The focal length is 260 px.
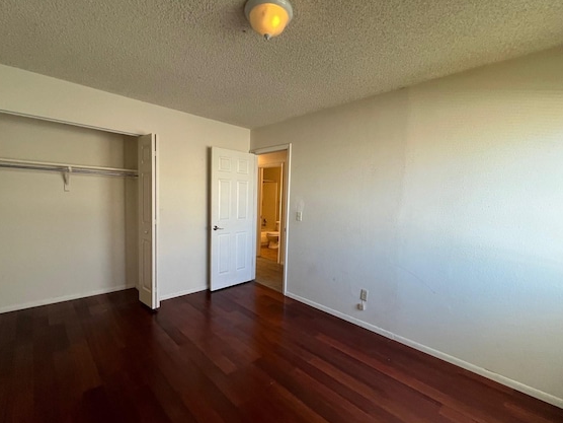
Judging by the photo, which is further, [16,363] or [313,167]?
[313,167]

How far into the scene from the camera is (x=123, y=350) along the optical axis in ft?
7.25

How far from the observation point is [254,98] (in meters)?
2.85

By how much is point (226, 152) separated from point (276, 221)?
395cm

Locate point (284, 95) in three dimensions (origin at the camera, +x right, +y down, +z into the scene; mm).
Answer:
(20, -1189, 2757)

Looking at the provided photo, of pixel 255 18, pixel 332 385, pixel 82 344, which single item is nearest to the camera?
pixel 255 18

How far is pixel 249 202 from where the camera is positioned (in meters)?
4.11

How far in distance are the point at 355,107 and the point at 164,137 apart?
7.49 feet

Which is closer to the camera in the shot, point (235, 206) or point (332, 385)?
point (332, 385)

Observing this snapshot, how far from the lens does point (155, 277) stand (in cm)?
301

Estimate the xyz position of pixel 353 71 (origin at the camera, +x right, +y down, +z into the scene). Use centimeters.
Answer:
(59, -115, 222)

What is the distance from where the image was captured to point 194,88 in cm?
261

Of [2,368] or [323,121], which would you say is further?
[323,121]

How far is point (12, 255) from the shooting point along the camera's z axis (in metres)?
2.79

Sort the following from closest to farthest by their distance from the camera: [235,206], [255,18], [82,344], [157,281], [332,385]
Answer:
1. [255,18]
2. [332,385]
3. [82,344]
4. [157,281]
5. [235,206]

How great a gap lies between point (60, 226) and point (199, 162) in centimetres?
183

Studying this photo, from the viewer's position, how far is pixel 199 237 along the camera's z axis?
3.66m

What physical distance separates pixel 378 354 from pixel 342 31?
100 inches

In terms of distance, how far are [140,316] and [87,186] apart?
5.81 ft

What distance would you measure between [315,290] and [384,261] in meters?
1.01

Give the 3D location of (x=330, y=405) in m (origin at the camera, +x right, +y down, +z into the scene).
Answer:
(0.33, 1.31, 1.71)

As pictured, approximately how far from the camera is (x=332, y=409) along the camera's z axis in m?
1.68

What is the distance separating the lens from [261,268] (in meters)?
5.03
